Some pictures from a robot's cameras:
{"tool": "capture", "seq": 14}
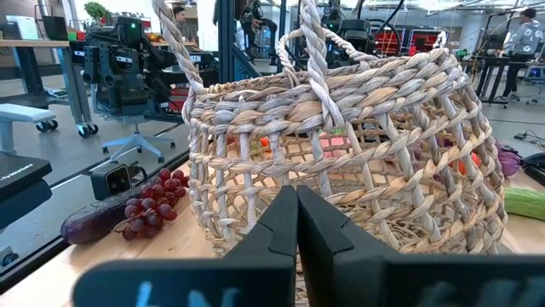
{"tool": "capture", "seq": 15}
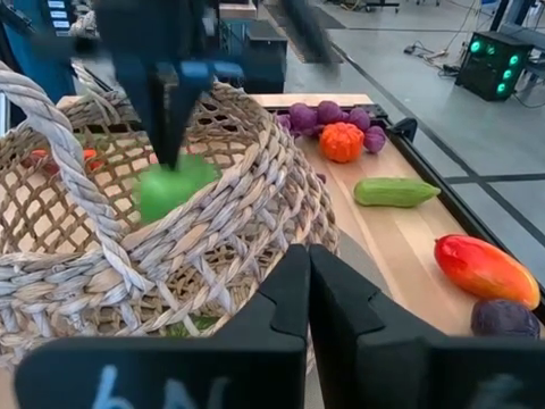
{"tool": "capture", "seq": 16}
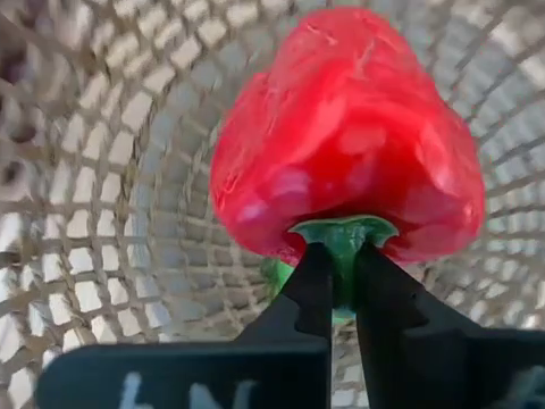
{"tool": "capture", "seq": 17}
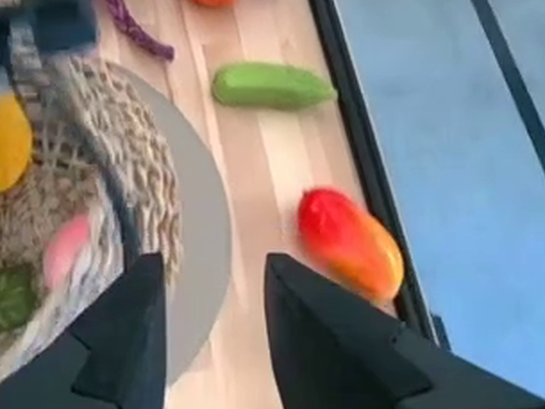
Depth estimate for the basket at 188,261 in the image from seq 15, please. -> The camera is 20.5 centimetres from the basket at 188,261 in the image from seq 15.
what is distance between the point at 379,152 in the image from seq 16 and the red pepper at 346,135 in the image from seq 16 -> Close to 0.8 centimetres.
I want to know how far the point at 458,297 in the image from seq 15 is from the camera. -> 45.2 centimetres, roughly.
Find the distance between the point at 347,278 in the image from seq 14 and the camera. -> The point at 347,278 in the image from seq 14 sits about 5.7 centimetres away.
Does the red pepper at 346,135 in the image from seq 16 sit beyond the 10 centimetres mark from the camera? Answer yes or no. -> No
